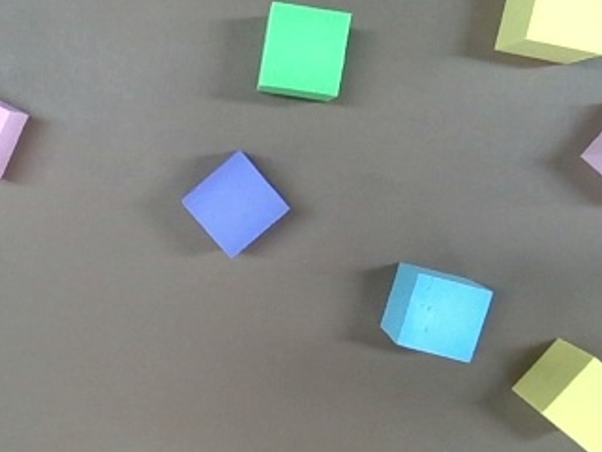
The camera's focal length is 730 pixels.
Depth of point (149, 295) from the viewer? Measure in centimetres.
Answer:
62.0
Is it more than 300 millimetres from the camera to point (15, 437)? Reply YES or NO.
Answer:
YES.
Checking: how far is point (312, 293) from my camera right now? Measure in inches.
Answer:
25.0
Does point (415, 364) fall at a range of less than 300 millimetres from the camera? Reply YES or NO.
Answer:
NO.
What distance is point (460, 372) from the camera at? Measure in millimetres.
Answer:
658
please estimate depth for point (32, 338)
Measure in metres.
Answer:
0.611
